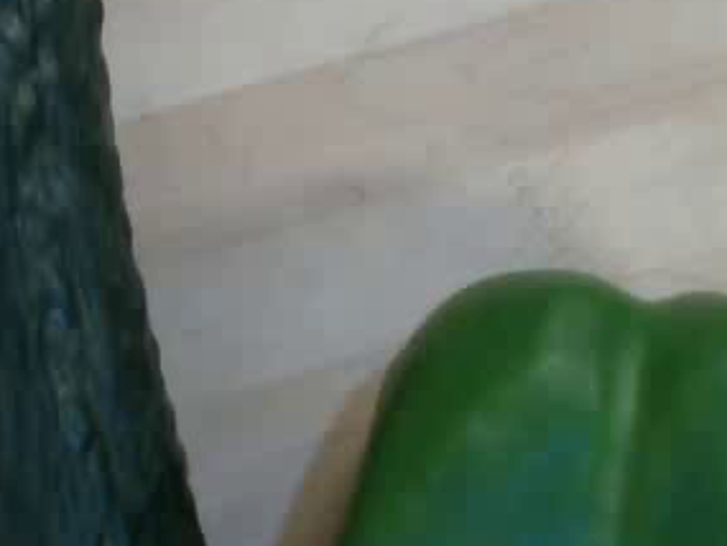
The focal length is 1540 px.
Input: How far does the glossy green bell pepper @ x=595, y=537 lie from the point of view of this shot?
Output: 185 mm.
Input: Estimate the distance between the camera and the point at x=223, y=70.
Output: 255 mm.
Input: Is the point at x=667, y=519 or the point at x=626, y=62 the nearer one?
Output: The point at x=667, y=519.
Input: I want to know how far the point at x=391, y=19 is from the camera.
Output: 259 mm.
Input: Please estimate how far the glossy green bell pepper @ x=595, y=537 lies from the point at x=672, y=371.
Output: 23 mm.
